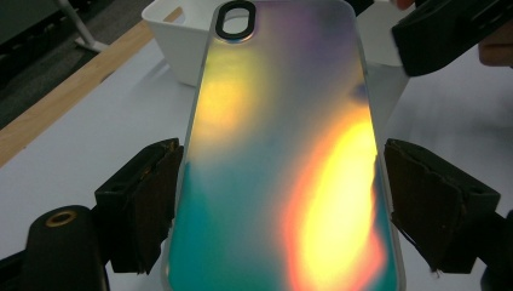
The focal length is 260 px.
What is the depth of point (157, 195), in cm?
7.4
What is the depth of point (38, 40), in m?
1.710
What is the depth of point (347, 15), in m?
0.118
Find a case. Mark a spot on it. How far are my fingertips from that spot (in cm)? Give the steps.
Where the fingertips would meet: pixel (279, 163), depth ~ 11.4 cm
Case: pixel (284, 158), depth ~ 8.2 cm
Forward = object depth - fingertip depth = 8.2 - 11.4 = -3.2 cm
Right of the fingertips ~ -0.1 cm
Down from the fingertips ~ -0.4 cm
Total distance = sqrt(forward**2 + right**2 + down**2) = sqrt((-3.2)**2 + (-0.1)**2 + (-0.4)**2) = 3.2 cm
